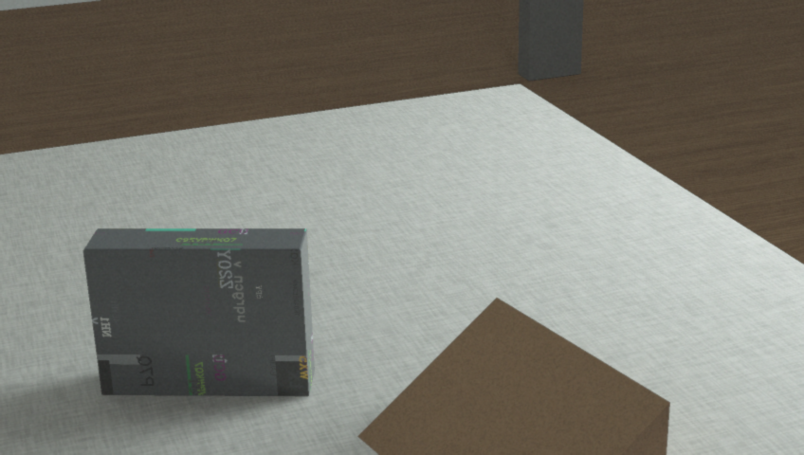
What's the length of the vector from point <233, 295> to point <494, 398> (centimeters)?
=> 16
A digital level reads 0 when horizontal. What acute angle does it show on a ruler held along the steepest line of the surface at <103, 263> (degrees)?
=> 90
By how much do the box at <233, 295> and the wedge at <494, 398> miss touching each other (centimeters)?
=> 5
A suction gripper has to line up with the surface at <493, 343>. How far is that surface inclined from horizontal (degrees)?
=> 31
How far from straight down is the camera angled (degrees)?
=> 66
